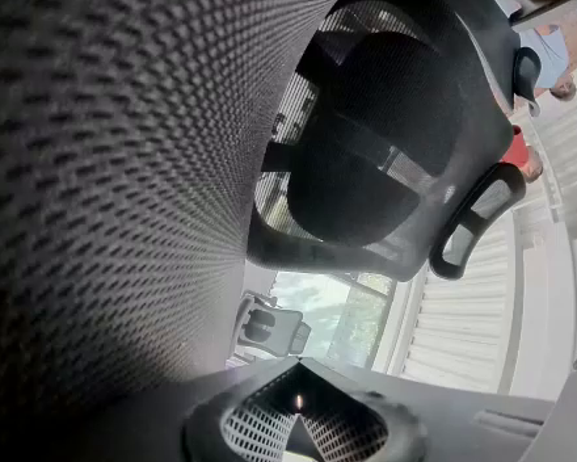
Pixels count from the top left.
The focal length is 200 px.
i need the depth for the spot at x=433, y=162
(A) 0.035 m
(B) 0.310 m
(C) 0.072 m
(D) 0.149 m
B
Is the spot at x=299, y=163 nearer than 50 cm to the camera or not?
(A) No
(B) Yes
B
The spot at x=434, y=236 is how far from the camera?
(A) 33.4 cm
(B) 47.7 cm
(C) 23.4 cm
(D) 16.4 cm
B
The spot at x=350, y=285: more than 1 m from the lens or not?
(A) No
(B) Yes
B
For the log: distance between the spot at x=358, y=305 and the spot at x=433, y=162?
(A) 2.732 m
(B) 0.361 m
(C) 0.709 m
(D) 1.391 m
A
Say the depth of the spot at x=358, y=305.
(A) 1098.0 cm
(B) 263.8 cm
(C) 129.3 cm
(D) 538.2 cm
B
